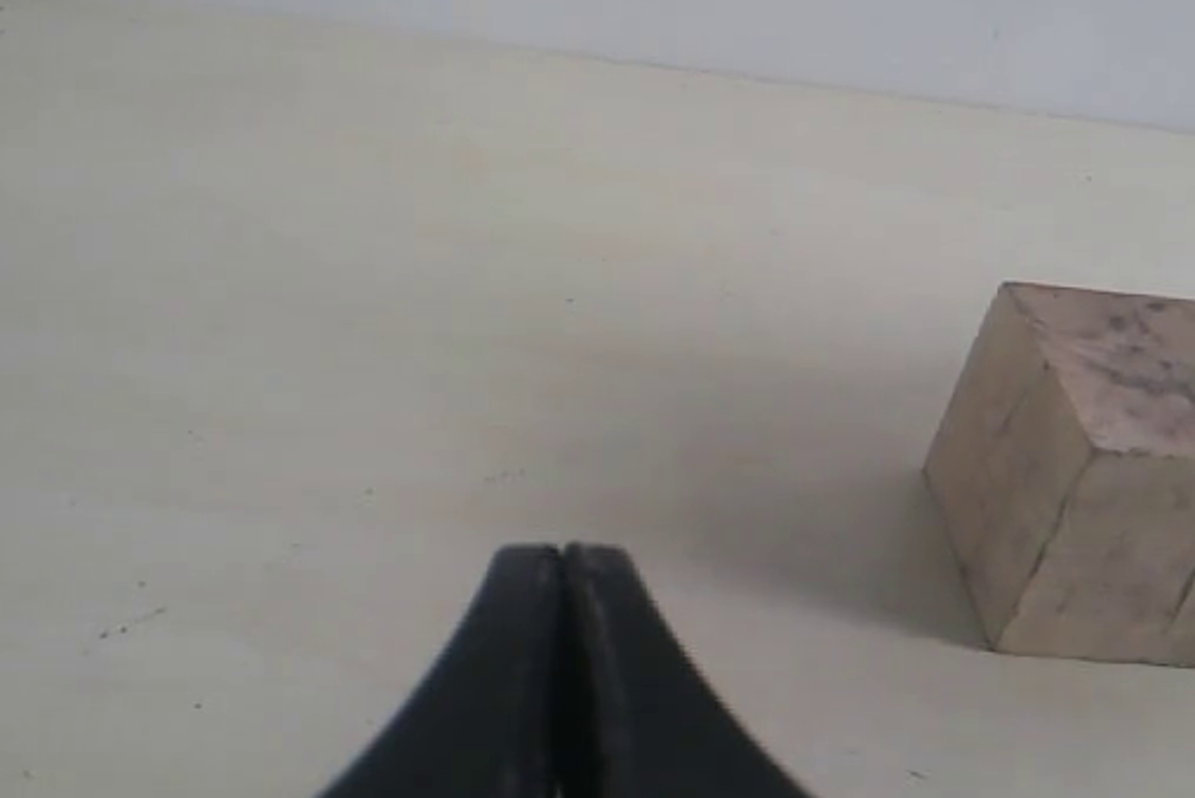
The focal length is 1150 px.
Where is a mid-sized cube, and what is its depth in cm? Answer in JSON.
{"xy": [1120, 467], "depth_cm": 29.1}
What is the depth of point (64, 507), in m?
0.35
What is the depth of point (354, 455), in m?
0.38
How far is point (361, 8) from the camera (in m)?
0.66
